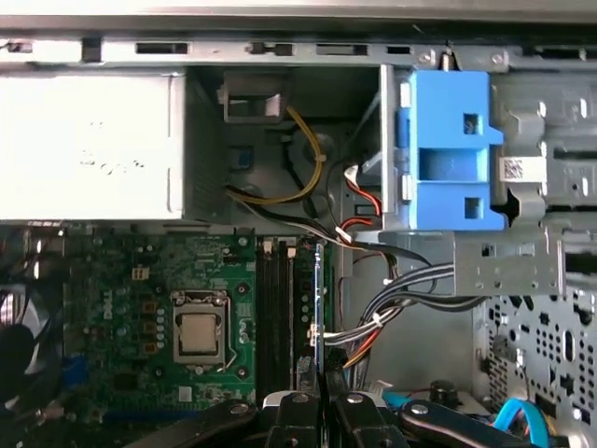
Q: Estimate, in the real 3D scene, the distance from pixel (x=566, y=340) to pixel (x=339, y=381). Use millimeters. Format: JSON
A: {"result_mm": 213}
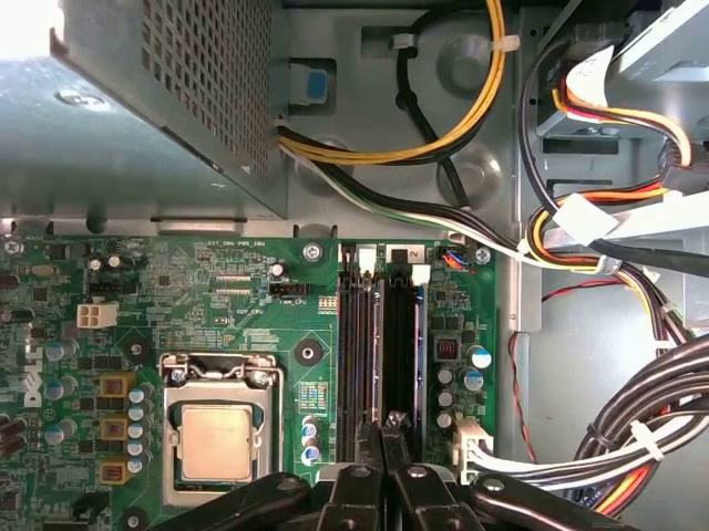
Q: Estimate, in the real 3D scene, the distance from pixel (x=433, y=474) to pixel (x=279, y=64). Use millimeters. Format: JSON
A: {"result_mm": 158}
